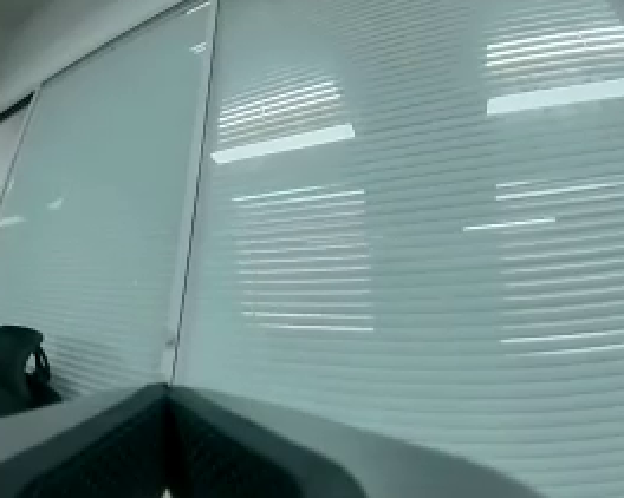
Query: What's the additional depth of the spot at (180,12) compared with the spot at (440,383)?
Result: Seen from the camera, the spot at (180,12) lies further off than the spot at (440,383) by about 554 millimetres.
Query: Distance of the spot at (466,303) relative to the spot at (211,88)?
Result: The straight-line distance between the spot at (211,88) and the spot at (466,303) is 831 millimetres.
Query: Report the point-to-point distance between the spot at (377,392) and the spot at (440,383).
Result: The distance from the spot at (377,392) to the spot at (440,383) is 102 millimetres.
